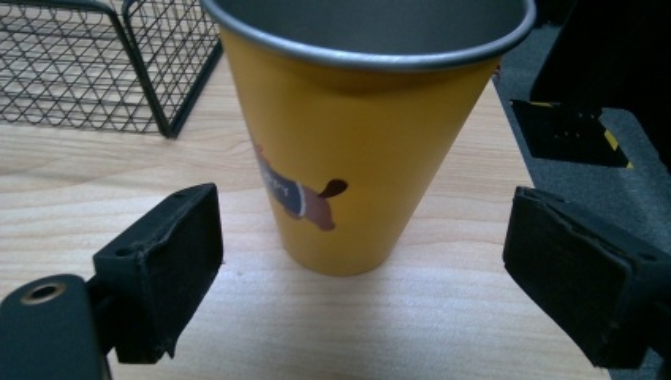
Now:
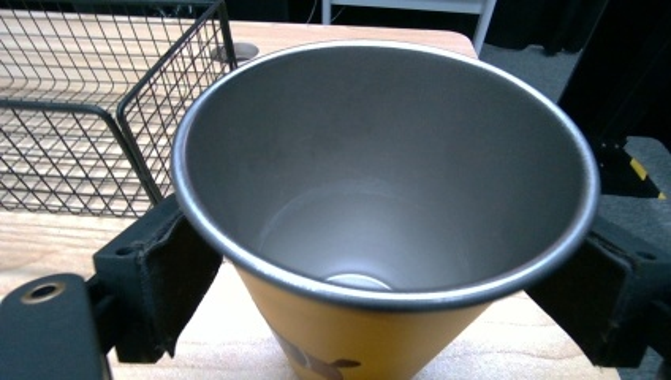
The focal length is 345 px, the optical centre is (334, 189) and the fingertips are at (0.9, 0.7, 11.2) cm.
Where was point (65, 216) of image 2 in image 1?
[66, 129]
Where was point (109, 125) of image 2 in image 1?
[115, 25]
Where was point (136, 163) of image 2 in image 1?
[139, 69]
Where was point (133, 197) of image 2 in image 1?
[135, 108]
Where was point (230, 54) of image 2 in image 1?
out of view
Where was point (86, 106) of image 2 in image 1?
[90, 2]
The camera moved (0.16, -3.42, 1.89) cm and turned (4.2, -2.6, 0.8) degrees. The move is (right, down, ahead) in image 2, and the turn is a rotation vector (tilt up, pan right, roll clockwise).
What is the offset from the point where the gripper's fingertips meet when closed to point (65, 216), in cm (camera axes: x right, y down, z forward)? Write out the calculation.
In image 1: (66, 129)
Lens distortion: small
Corrected for the turn = (66, 129) rotated by (-4.2, 2.6, -0.8) degrees = (92, 160)
Disparity in y = 160 - 216 = -56 px
Pixels from centre = 160 - 189 = -29 px
Depth = (focal length × move down - pixels from centre × move ahead) / disparity = (345 × (-3.42) - (-29) × 1.89) / (-56) = (-1179.9 - (-54.81)) / (-56) = -1125.09 / (-56) = 20.1 cm
Right of the camera ≈ -15.8 cm
Down from the camera ≈ 1.6 cm
From the fingertips = (right, down, depth) - fingertips = (-15.8, 1.6, 20.1) - (0.9, 0.7, 11.2) = (-16.7, 0.9, 8.9) cm
Would closing now pinch that exact spot? no
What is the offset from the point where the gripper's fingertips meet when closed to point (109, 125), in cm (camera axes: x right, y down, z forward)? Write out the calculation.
In image 1: (115, 25)
Lens distortion: small
Corrected for the turn = (115, 25) rotated by (-4.2, 2.6, -0.8) degrees = (141, 62)
Disparity in y = 62 - 125 = -63 px
Pixels from centre = 62 - 189 = -127 px
Depth = (focal length × move down - pixels from centre × move ahead) / disparity = (345 × (-3.42) - (-127) × 1.89) / (-63) = (-1179.9 - (-240.03)) / (-63) = -939.87 / (-63) = 14.9 cm
Right of the camera = (x - centre x) × depth / focal length = (109 - 334) × 14.9 / 345 = -9.7 cm
Down from the camera = (y - centre y) × depth / focal length = (125 - 189) × 14.9 / 345 = -2.8 cm
From the fingertips = (right, down, depth) - fingertips = (-9.7, -2.8, 14.9) - (0.9, 0.7, 11.2) = (-10.6, -3.5, 3.7) cm
Would closing now pinch that exact spot? no
